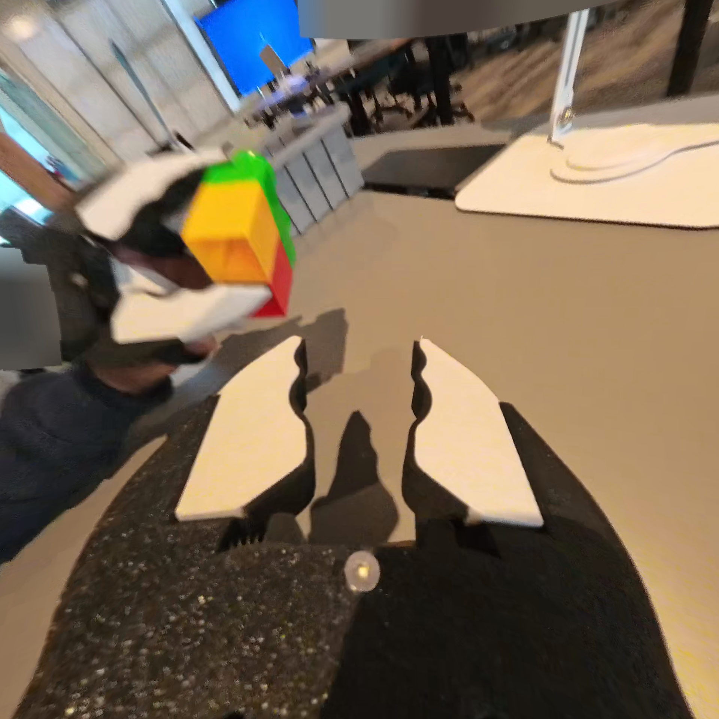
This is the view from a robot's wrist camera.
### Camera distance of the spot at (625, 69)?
Around 195.1 centimeters.

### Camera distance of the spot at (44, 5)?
Around 408.9 centimeters.

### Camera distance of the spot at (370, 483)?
Around 17.7 centimeters.

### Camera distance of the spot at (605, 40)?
Around 239.5 centimeters.

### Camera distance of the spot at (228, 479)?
Around 6.8 centimeters.

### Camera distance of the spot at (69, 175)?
Around 217.1 centimeters.

